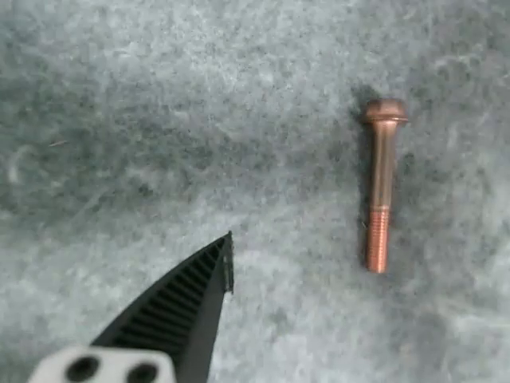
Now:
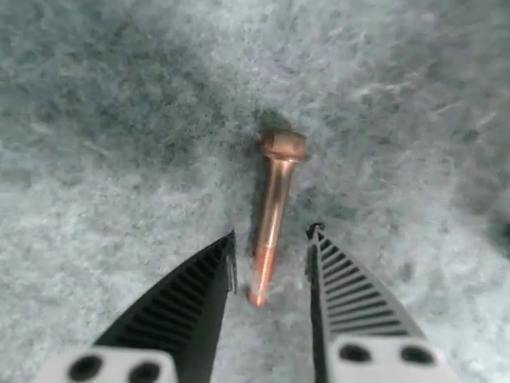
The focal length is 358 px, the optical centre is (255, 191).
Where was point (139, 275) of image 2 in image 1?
[264, 254]
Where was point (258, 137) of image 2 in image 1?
[358, 111]
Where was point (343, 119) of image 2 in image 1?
[426, 90]
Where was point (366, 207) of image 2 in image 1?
[458, 169]
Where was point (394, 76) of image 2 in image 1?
[462, 49]
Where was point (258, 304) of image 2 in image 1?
[379, 272]
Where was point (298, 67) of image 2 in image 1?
[381, 49]
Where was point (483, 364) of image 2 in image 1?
out of view
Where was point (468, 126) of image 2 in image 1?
out of view
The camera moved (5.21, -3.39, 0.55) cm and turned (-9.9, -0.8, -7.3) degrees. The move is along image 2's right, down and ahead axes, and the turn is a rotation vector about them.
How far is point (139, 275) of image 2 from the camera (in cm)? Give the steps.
In image 1: (264, 254)
Lens distortion: small
Without the rotation = (264, 254) rotated by (9.9, 0.8, 7.3) degrees = (265, 193)
Disparity in x = 265 - 139 = 126 px
Pixels from centre = 265 - 255 = 10 px
Depth = (focal length * move right - pixels from centre * move ahead) / disparity = (358 * 5.21 - 10 * 0.55) / 126 = (1865.18 - 5.5) / 126 = 1859.68 / 126 = 14.8 cm
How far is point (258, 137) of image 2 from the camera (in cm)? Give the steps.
In image 1: (358, 111)
Lens distortion: small
Without the rotation = (358, 111) rotated by (9.9, 0.8, 7.3) degrees = (383, 58)
Disparity in x = 383 - 258 = 125 px
Pixels from centre = 383 - 255 = 128 px
Depth = (focal length * move right - pixels from centre * move ahead) / disparity = (358 * 5.21 - 128 * 0.55) / 125 = (1865.18 - 70.4) / 125 = 1794.78 / 125 = 14.4 cm
